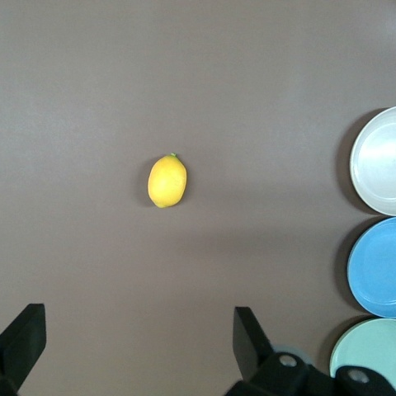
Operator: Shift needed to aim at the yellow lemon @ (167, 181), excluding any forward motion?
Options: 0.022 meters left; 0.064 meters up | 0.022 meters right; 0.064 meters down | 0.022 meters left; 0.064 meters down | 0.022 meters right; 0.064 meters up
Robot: 0.022 meters right; 0.064 meters up
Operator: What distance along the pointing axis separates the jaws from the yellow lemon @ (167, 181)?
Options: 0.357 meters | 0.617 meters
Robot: 0.357 meters
